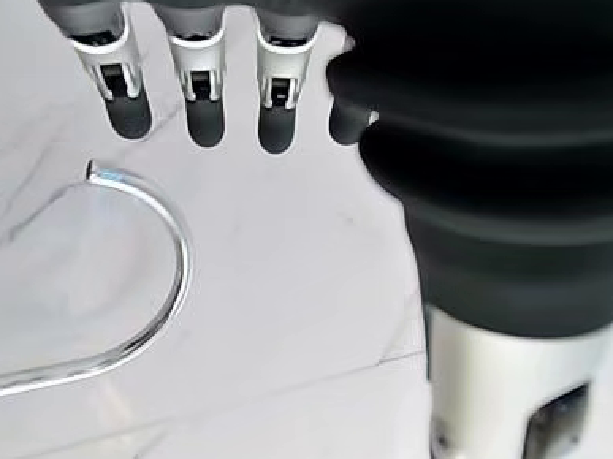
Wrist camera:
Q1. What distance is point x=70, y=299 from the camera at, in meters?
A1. 0.539 meters

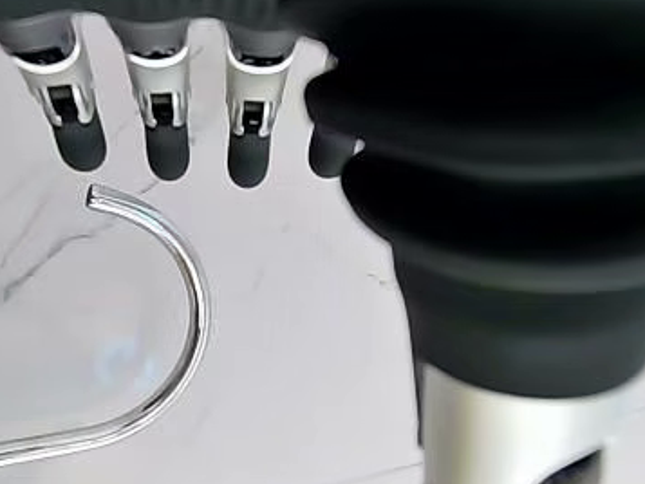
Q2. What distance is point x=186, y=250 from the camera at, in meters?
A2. 0.489 meters

